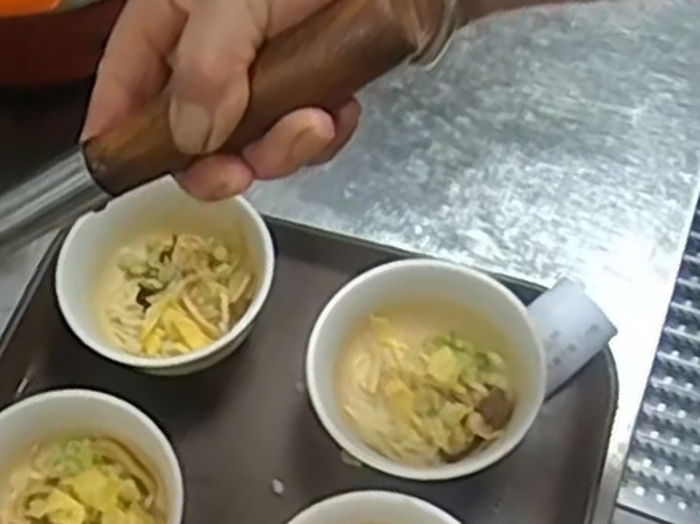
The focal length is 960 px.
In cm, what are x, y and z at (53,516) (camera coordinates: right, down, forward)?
(-16.8, 14.5, 53.1)

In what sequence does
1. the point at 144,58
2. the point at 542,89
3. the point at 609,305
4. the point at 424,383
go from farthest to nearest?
the point at 542,89 > the point at 609,305 > the point at 424,383 > the point at 144,58

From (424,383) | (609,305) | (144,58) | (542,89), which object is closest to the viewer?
(144,58)

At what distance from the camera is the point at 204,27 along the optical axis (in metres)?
0.27

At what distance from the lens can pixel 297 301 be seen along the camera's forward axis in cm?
63.0

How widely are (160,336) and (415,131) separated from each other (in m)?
0.26

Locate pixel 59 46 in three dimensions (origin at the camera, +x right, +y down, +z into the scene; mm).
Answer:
(-231, -171, 757)

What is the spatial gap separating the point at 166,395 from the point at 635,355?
12.24 inches

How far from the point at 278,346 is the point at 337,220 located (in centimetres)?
11.1

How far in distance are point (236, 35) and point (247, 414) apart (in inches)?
14.89

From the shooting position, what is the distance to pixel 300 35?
0.28 meters

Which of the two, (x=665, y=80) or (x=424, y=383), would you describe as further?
(x=665, y=80)

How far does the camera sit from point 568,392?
0.59m

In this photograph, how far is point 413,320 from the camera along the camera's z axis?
589 millimetres

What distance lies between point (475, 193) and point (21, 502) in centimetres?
37.0

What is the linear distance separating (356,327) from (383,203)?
13.9cm

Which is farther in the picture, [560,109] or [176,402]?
[560,109]

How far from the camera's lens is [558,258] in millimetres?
681

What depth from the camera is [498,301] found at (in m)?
0.56

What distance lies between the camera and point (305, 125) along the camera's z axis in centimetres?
27.9

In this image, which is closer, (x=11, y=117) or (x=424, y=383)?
(x=424, y=383)

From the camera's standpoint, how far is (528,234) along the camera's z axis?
2.245ft

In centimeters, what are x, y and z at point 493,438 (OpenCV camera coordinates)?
(8.0, 10.0, 54.5)
